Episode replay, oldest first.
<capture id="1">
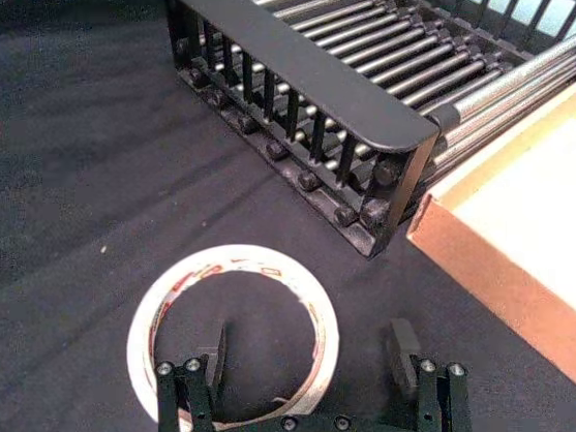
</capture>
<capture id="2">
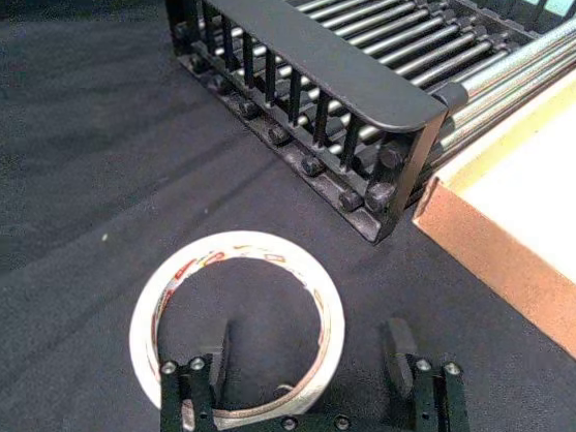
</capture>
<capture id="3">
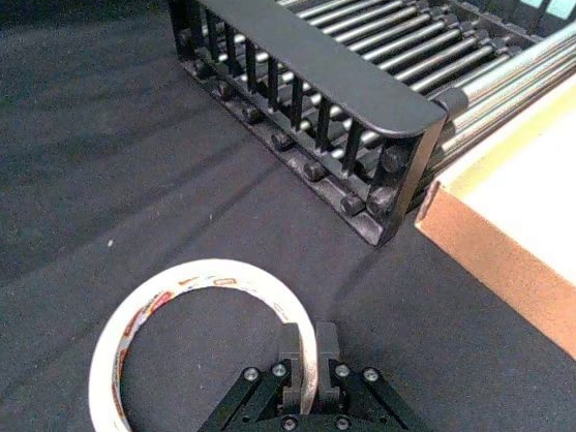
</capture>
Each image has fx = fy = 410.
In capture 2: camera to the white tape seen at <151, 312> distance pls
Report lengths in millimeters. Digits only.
185

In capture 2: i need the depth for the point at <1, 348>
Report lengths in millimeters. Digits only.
179

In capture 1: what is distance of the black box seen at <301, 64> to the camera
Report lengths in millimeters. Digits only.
179

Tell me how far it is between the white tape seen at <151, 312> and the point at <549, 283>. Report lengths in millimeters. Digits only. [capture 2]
175

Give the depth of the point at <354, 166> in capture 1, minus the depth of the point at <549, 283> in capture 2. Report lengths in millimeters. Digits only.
79

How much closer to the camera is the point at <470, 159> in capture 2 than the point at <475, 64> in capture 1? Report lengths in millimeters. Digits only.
123

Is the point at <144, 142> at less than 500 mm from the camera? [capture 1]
Yes

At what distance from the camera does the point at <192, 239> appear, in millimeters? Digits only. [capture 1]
225

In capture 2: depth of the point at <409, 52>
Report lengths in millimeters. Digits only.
313

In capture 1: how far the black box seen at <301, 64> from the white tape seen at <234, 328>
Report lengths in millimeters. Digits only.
126

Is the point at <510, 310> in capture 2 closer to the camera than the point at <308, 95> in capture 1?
No

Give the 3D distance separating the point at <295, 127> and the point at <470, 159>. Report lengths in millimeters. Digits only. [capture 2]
99

